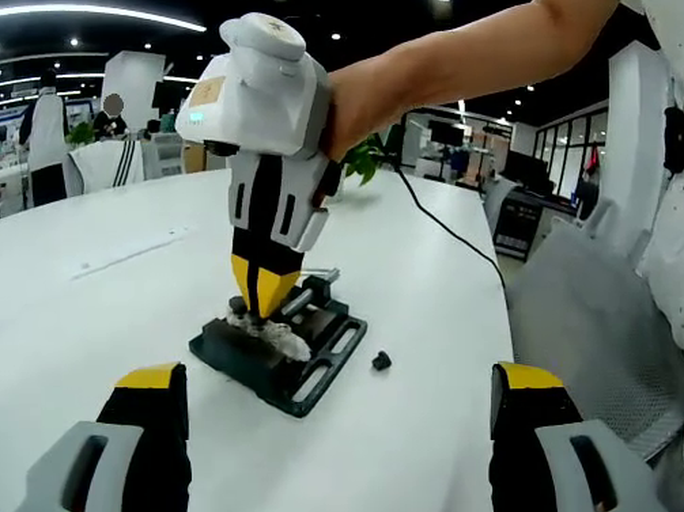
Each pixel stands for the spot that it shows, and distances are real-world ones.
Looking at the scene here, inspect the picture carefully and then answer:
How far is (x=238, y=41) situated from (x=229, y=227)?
0.511 m

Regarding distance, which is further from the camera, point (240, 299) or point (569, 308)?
point (569, 308)

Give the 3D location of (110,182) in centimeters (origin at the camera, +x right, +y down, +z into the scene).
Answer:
(-85.7, -26.2, 78.4)

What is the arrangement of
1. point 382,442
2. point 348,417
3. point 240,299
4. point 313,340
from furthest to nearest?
point 313,340, point 240,299, point 348,417, point 382,442

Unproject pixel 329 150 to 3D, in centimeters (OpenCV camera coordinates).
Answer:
(-0.7, -6.7, 17.2)

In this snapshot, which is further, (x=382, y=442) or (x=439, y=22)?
(x=439, y=22)

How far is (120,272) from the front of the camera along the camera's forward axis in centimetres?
34.0

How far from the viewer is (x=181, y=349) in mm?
247

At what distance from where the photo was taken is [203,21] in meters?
3.078

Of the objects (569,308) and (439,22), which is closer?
(569,308)

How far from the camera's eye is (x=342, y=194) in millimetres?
937

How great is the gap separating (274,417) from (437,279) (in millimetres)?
365

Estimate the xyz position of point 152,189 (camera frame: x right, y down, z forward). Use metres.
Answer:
(-0.637, -0.219, 0.798)

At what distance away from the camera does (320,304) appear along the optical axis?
0.325 m

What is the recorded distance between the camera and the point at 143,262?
0.379 m

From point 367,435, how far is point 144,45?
6501 millimetres

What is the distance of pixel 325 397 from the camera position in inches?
9.09

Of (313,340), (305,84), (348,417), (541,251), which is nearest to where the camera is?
(305,84)

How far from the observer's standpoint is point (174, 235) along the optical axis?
1.626 ft

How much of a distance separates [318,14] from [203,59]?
125.24 inches

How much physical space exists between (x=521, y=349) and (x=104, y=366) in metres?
0.491

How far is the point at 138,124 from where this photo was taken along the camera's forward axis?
405.6cm

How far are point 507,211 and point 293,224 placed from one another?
306.8 centimetres
